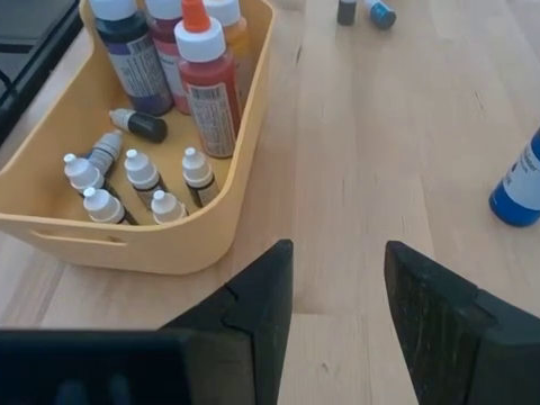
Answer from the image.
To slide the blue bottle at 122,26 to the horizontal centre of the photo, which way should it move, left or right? right
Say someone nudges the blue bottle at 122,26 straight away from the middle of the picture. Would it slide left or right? left
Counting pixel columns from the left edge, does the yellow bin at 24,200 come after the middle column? no
